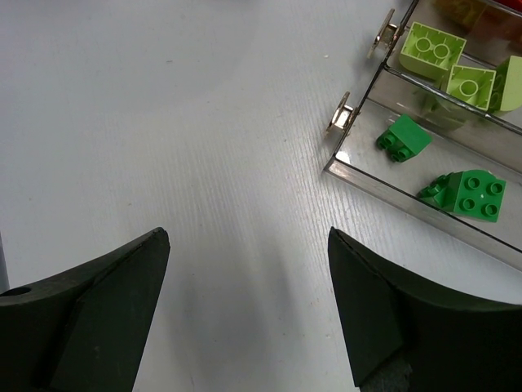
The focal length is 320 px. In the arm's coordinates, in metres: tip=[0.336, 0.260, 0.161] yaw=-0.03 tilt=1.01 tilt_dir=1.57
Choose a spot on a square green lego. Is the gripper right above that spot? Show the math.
Square green lego: pixel (470, 85)
Spot straight below the gripper: (261, 237)
Error right in the image ≈ 0.165 m
Error up in the image ≈ 0.119 m
Image right, in the arm's axes = (cos(yaw), sin(yaw)) = (cos(-0.03), sin(-0.03)) = (1.000, -0.030)
Image up, in the arm's axes = (-sin(yaw), cos(yaw)) = (0.030, 1.000)
Move = error right · image right + error up · image up = 0.165 · (1.000, -0.030) + 0.119 · (0.030, 1.000) = (0.169, 0.114) m
New position = tip + move = (0.336, 0.260) + (0.169, 0.114) = (0.505, 0.374) m
Length of the move = √(0.169² + 0.114²) = 0.204 m
Lined up (within 0.02 m)? 0.204 ≥ 0.02, so no
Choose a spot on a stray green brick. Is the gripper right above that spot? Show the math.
Stray green brick: pixel (404, 139)
Spot straight below the gripper: (261, 237)
Error right in the image ≈ 0.118 m
Error up in the image ≈ 0.081 m
Image right, in the arm's axes = (cos(yaw), sin(yaw)) = (cos(-0.03), sin(-0.03)) = (1.000, -0.030)
Image up, in the arm's axes = (-sin(yaw), cos(yaw)) = (0.030, 1.000)
Move = error right · image right + error up · image up = 0.118 · (1.000, -0.030) + 0.081 · (0.030, 1.000) = (0.120, 0.077) m
New position = tip + move = (0.336, 0.260) + (0.120, 0.077) = (0.456, 0.337) m
Length of the move = √(0.120² + 0.077²) = 0.143 m
Lined up (within 0.02 m)? 0.143 ≥ 0.02, so no
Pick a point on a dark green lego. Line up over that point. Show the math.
Dark green lego: pixel (471, 193)
Spot straight below the gripper: (261, 237)
Error right in the image ≈ 0.157 m
Error up in the image ≈ 0.033 m
Image right, in the arm's axes = (cos(yaw), sin(yaw)) = (cos(-0.03), sin(-0.03)) = (1.000, -0.030)
Image up, in the arm's axes = (-sin(yaw), cos(yaw)) = (0.030, 1.000)
Move = error right · image right + error up · image up = 0.157 · (1.000, -0.030) + 0.033 · (0.030, 1.000) = (0.158, 0.028) m
New position = tip + move = (0.336, 0.260) + (0.158, 0.028) = (0.494, 0.288) m
Length of the move = √(0.158² + 0.028²) = 0.160 m
Lined up before moving (within 0.02 m)? 0.160 ≥ 0.02, so no
